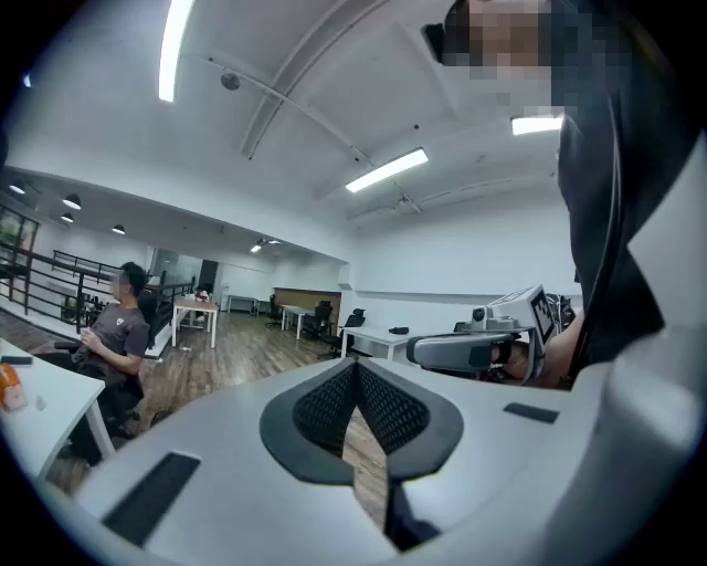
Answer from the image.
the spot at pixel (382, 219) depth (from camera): 3.741 m
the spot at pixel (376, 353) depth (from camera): 3.445 m
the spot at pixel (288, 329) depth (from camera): 5.215 m
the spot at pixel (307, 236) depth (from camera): 3.182 m
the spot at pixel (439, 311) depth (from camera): 2.710 m
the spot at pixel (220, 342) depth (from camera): 2.791 m
